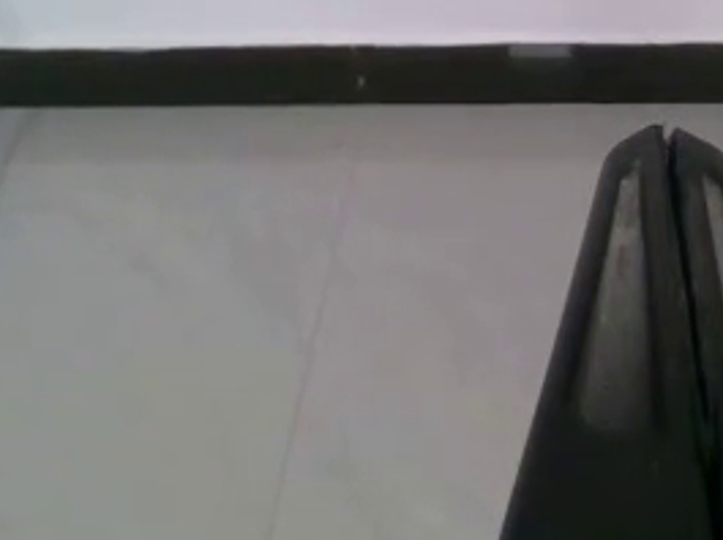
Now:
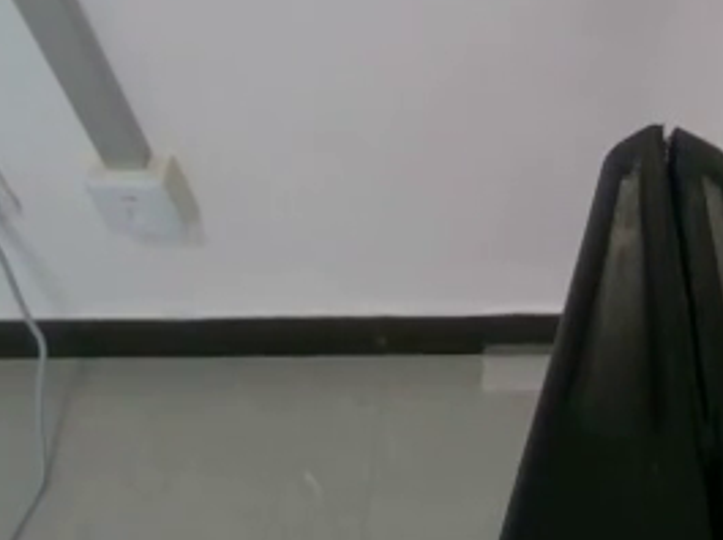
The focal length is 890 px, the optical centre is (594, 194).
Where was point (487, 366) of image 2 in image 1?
[478, 116]
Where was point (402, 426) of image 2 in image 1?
[378, 166]
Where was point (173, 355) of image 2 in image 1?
[129, 102]
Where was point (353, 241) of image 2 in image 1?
out of view
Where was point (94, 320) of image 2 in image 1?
[41, 52]
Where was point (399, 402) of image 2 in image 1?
[376, 145]
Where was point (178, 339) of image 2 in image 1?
[134, 78]
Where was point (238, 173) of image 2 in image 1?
out of view
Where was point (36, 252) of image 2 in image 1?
out of view
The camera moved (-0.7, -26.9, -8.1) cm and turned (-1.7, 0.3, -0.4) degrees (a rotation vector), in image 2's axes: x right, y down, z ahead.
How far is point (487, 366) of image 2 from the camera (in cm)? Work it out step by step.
Same point in image 1: (478, 116)
Lens distortion: small
Without the rotation = (478, 116) rotated by (1.7, -0.3, 0.4) degrees = (474, 88)
Shift in y = 88 - 366 = -278 px
Pixels from centre = 88 - 194 = -106 px
Depth = (focal length * move down - pixels from centre * move ahead) / shift = (890 * (-26.9) - (-106) * (-8.1)) / (-278) = (-23941 - 858.6) / (-278) = -24799.6 / (-278) = 89.2 cm
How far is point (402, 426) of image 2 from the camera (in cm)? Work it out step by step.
Same point in image 1: (378, 166)
Lens distortion: small
Without the rotation = (378, 166) rotated by (1.7, -0.3, 0.4) degrees = (373, 138)
Shift in y = 138 - 426 = -288 px
Pixels from centre = 138 - 194 = -56 px
Depth = (focal length * move down - pixels from centre * move ahead) / shift = (890 * (-26.9) - (-56) * (-8.1)) / (-288) = (-23941 - 453.6) / (-288) = -24394.6 / (-288) = 84.7 cm
